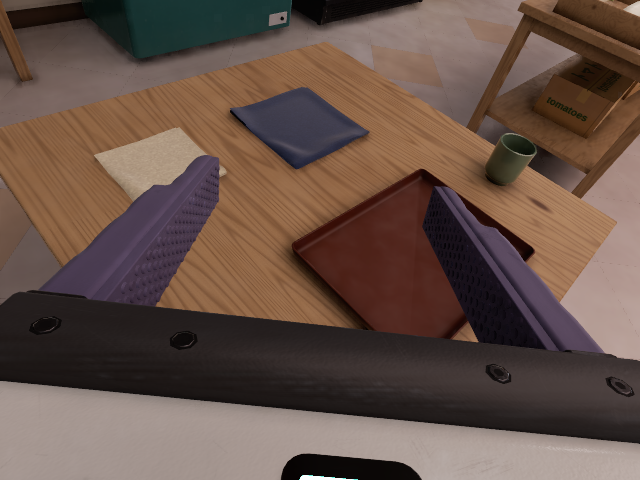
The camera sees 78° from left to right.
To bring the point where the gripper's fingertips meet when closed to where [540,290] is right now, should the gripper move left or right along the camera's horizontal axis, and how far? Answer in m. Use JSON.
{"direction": "right", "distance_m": 0.067}

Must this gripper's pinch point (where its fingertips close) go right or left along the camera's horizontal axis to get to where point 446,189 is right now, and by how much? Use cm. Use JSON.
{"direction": "right", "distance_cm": 6.1}

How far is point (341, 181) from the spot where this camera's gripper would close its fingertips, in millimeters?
500

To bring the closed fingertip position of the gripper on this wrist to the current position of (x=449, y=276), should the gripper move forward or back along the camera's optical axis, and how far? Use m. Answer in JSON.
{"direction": "back", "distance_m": 0.038}

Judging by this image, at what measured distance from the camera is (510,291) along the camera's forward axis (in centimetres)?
12.3

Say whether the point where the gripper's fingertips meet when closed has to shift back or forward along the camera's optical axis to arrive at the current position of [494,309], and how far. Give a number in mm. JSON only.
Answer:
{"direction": "back", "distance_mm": 80}

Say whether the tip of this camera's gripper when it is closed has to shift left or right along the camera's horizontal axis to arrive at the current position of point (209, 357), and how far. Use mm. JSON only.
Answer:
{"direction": "left", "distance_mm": 22}

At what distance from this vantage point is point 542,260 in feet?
2.140

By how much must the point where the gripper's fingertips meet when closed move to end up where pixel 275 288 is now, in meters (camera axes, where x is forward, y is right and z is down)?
(0.329, -0.062, 0.090)

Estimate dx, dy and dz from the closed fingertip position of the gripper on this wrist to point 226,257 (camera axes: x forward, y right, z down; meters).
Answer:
(0.349, -0.133, 0.049)

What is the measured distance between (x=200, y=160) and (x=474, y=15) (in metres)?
4.168

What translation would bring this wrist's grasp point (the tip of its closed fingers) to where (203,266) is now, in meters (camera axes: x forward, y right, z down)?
(0.333, -0.161, 0.060)

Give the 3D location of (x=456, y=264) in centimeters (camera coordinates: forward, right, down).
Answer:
(16.2, 5.6, 1.0)

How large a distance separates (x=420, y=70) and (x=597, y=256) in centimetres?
161.5

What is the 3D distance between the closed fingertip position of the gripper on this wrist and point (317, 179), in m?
0.493

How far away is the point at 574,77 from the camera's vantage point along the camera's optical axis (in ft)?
6.316

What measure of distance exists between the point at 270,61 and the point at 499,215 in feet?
2.036

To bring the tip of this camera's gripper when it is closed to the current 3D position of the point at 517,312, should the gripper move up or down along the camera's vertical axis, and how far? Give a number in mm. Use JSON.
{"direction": "down", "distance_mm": 45}

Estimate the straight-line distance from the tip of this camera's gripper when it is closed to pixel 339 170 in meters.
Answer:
0.522

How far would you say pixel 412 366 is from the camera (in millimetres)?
73
